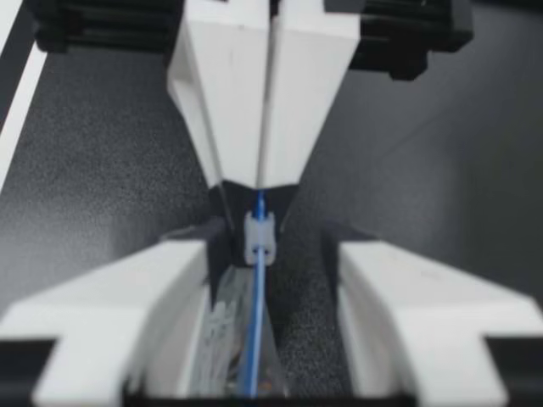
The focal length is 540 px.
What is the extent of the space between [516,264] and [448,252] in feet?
0.148

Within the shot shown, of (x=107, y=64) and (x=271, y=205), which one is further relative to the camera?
(x=107, y=64)

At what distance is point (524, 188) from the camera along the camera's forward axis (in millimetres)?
367

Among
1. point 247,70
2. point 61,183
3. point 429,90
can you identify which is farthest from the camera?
point 429,90

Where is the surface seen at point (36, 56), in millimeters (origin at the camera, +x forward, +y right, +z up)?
(348, -150, 100)

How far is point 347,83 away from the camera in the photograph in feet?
1.250

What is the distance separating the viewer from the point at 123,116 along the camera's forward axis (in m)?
0.337

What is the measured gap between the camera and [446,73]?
0.409 m

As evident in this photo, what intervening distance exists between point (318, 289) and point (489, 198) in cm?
13.7

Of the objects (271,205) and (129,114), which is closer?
(271,205)

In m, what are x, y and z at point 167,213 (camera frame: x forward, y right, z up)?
(0.311, -0.058, -0.001)

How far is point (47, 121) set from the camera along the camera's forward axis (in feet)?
1.072

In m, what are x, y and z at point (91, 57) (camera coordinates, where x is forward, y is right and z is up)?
(0.354, -0.116, 0.101)

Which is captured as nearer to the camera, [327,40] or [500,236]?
[327,40]

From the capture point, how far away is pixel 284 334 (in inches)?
11.56

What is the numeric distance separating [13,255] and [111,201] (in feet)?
0.192

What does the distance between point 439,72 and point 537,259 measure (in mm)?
157

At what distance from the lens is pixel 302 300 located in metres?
0.303

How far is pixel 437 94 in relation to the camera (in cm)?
39.6

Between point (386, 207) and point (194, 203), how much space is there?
0.119 m

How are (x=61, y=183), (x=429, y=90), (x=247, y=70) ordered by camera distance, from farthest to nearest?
(x=429, y=90), (x=61, y=183), (x=247, y=70)

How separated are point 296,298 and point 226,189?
0.172 metres

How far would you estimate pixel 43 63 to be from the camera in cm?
34.6
